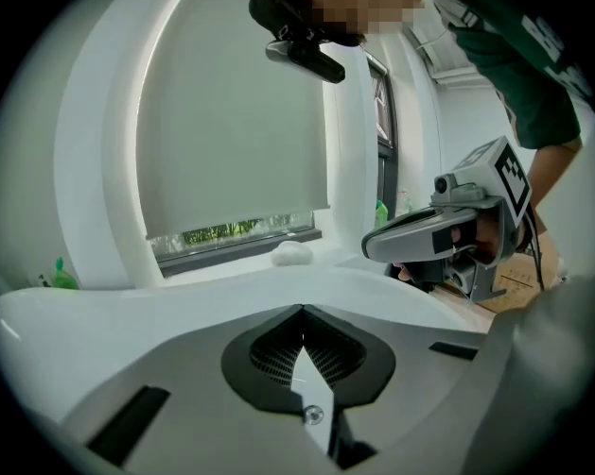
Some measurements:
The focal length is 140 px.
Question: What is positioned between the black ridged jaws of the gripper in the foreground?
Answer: A pointed metal blade with a screw is between the black ridged jaws.

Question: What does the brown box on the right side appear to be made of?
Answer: Cardboard

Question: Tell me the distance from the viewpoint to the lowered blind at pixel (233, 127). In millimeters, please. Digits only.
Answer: 391

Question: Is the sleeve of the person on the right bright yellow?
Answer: No, the person's sleeve is dark green.

